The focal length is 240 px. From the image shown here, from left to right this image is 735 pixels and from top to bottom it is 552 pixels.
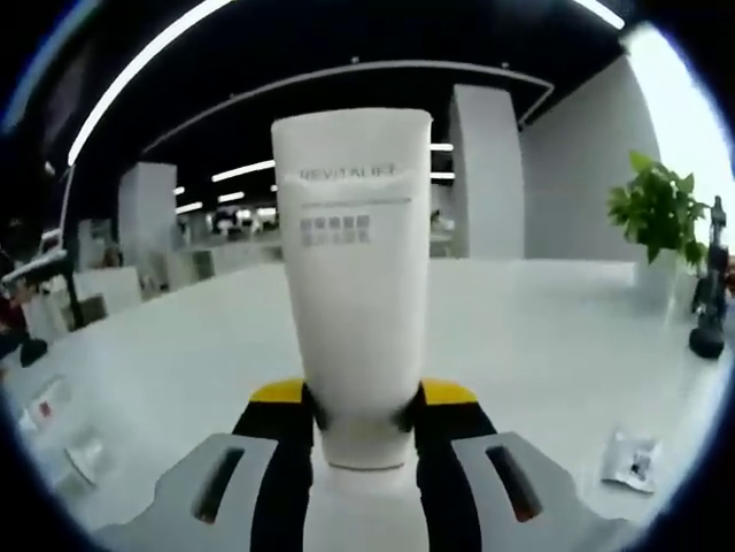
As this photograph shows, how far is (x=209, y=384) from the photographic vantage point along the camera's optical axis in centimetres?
19.3

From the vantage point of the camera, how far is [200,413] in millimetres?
150

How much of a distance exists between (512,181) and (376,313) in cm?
277.1

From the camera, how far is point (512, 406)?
15.1cm

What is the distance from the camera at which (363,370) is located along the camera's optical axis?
0.078m

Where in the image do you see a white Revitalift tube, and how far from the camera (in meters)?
[354,276], 0.071 meters

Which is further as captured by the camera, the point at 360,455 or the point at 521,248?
the point at 521,248

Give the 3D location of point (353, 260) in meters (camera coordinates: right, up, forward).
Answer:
(-0.004, 0.004, 0.071)

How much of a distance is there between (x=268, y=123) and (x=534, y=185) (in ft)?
13.951

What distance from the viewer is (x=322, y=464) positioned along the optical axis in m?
0.120

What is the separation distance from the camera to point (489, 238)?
91.00 inches

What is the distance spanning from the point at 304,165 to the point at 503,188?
2716mm

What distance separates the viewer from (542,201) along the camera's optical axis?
8.797 ft

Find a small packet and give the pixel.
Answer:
[629, 460]

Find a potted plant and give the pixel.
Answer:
(658, 219)

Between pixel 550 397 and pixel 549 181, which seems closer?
pixel 550 397

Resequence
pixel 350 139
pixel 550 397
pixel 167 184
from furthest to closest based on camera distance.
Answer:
pixel 167 184 > pixel 550 397 > pixel 350 139

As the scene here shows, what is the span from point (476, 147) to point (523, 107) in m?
1.382

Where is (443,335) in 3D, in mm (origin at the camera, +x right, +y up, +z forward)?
(101, -78, 298)

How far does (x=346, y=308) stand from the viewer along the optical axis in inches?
2.88
